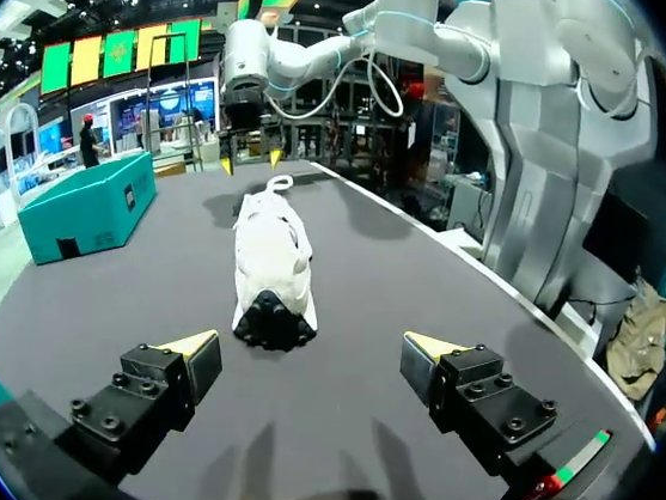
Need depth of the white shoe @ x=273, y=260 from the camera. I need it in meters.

0.215 metres

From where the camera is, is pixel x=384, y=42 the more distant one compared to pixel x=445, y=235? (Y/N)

N

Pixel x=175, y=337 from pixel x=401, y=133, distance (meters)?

3.058 metres

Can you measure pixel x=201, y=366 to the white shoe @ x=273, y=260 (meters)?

0.142 metres

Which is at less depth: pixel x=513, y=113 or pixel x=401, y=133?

pixel x=513, y=113

